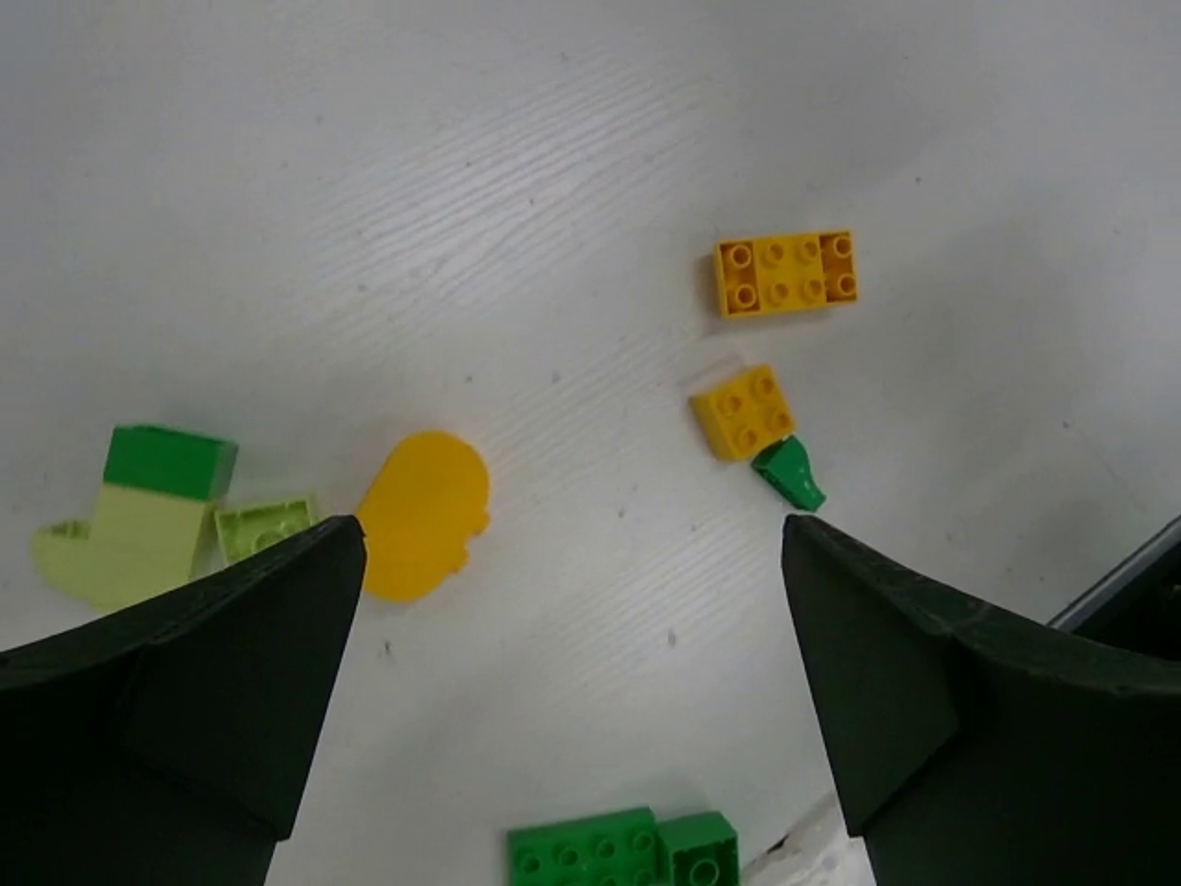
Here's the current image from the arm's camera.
camera range to the dark green brick at [619, 853] = 30.3 cm.
line length the pale yellow-and-green brick at [139, 517] to the dark green brick at [619, 853] = 22.8 cm.
gripper opening for the orange flat brick at [787, 274] = 3.3 cm.
distance between the orange flat brick at [787, 274] and the small orange brick at [744, 410] = 6.0 cm.
